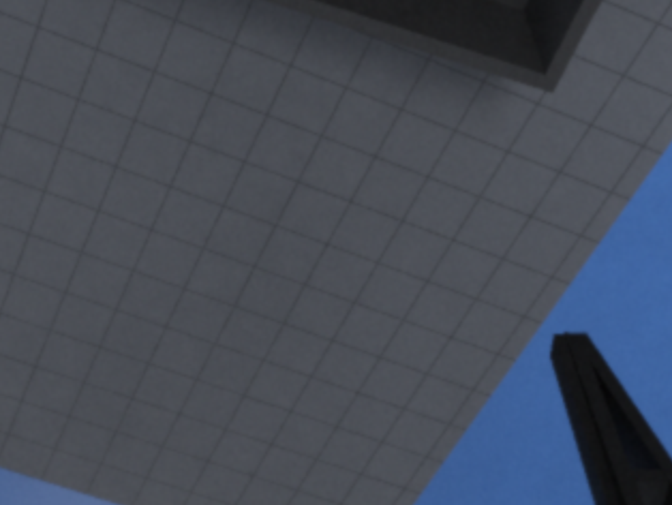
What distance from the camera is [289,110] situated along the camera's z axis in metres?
0.38

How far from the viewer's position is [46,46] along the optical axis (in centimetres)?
37.0

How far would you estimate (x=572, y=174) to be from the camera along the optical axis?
1.309 ft

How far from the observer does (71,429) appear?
466 millimetres

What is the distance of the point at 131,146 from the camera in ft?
1.28

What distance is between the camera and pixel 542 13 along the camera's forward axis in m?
0.34

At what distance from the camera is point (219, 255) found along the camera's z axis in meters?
0.42
